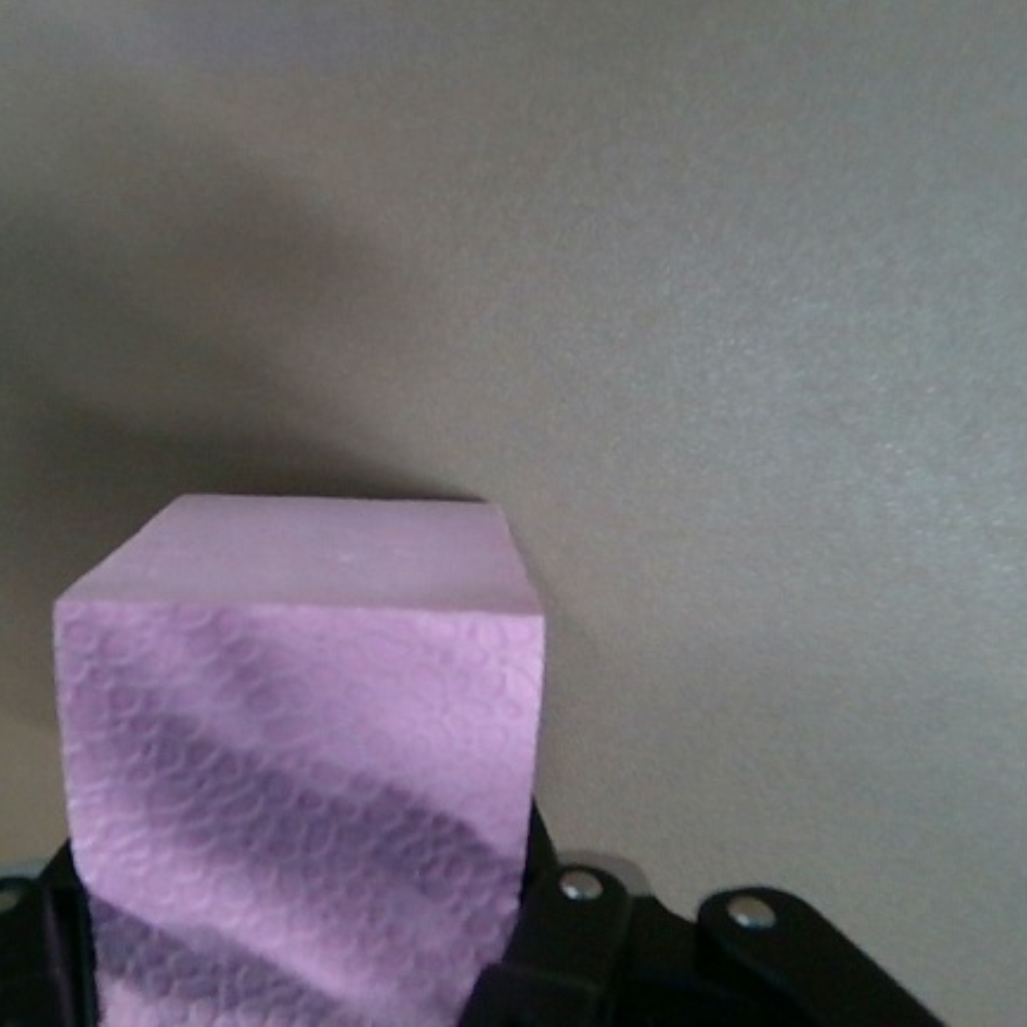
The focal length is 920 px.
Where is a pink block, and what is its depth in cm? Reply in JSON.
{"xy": [299, 677], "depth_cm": 11.5}
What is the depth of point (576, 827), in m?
0.18
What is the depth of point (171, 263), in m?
0.18
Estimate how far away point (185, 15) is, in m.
0.17
